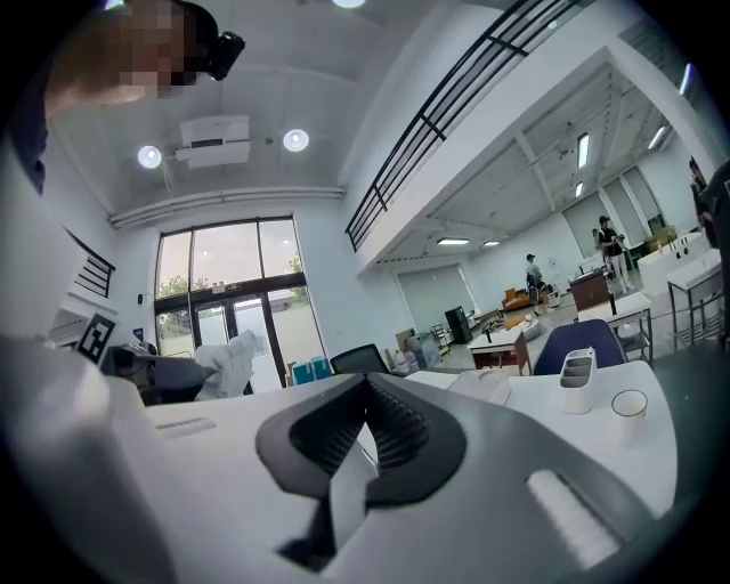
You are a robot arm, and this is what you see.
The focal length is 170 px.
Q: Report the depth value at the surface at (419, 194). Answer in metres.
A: ~2.085 metres
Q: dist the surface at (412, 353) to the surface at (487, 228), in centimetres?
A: ~397.8 centimetres
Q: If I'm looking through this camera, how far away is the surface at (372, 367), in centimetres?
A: ~152.6 centimetres
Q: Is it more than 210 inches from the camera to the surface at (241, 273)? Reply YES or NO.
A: NO
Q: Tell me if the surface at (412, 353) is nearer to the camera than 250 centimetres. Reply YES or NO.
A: NO
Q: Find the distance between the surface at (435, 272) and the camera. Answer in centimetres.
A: ~545.3 centimetres
